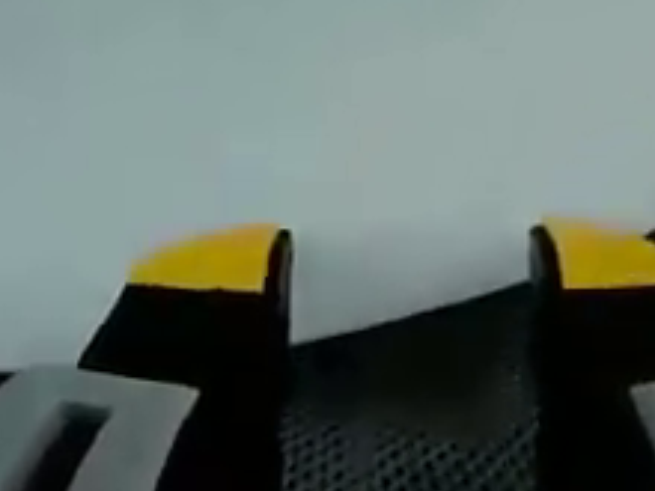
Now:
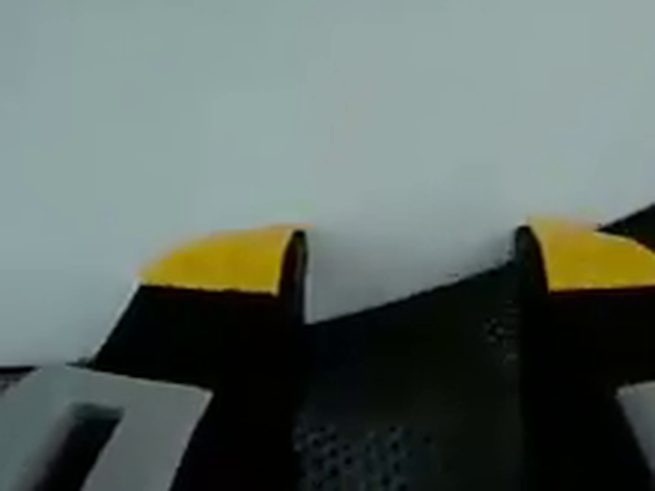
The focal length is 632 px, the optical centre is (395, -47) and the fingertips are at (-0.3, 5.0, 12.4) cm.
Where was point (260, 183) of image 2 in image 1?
[268, 197]
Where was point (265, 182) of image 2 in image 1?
[273, 198]
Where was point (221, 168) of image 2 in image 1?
[232, 187]
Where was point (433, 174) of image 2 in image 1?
[439, 195]
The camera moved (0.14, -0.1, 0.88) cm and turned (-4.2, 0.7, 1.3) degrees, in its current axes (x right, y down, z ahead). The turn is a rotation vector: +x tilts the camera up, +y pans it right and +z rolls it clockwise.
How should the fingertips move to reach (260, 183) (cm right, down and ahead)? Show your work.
In image 1: (268, 197)
Lens distortion: too large to triangulate
Depth by eye ~ 13.1 cm
Right of the camera ~ -3.0 cm
Down from the camera ~ 5.1 cm
From the fingertips = (right, down, depth) - fingertips = (-3.0, 5.1, 13.1) - (-0.3, 5.0, 12.4) = (-2.7, 0.1, 0.7) cm
If I closed now, would that point be between the fingertips? maybe
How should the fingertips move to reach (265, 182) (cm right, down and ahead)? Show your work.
In image 1: (273, 198)
Lens distortion: too large to triangulate
Depth by eye ~ 13.1 cm
Right of the camera ~ -2.9 cm
Down from the camera ~ 5.1 cm
From the fingertips = (right, down, depth) - fingertips = (-2.9, 5.1, 13.1) - (-0.3, 5.0, 12.4) = (-2.6, 0.1, 0.7) cm
If I closed now, would that point be between the fingertips? maybe
